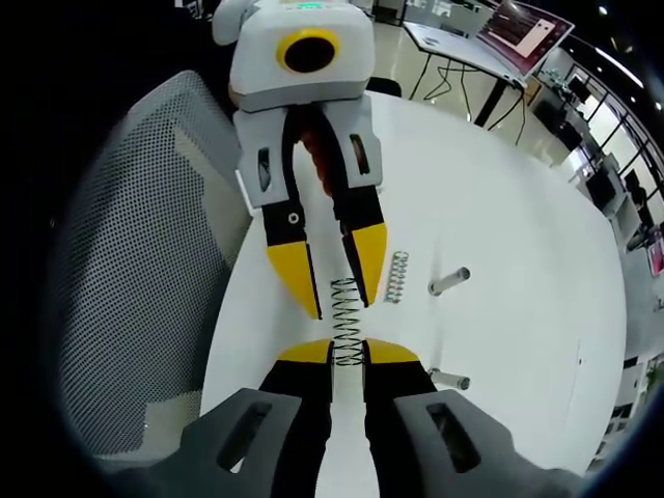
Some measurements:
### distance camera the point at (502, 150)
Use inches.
13.8

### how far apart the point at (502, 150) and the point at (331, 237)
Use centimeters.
42.7

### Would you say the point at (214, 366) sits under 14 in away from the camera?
yep

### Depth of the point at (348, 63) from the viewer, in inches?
3.4

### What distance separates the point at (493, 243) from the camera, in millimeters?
249

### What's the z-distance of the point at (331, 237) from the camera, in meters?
0.234

